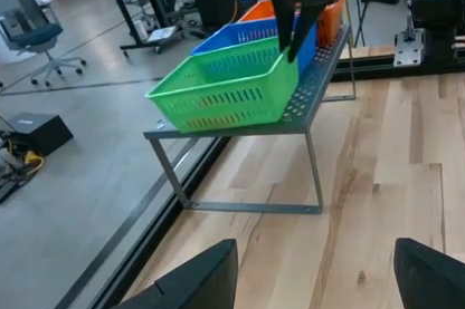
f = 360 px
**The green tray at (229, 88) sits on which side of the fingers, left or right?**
Left for the green tray at (229, 88).

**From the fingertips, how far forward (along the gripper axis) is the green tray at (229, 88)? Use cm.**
About 29.0 centimetres.

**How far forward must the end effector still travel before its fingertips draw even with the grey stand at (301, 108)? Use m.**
Around 0.321 metres to go.

